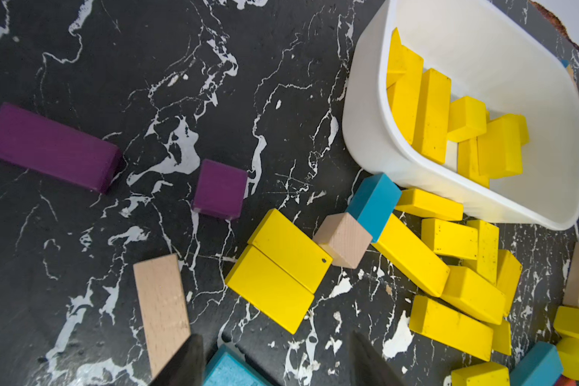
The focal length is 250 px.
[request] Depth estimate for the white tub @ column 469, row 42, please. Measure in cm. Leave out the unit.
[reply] 24
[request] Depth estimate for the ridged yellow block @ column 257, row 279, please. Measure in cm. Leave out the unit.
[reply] 17
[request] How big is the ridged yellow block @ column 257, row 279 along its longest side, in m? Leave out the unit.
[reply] 0.06
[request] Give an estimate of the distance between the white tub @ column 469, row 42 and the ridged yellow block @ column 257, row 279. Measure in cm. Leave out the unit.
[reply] 29
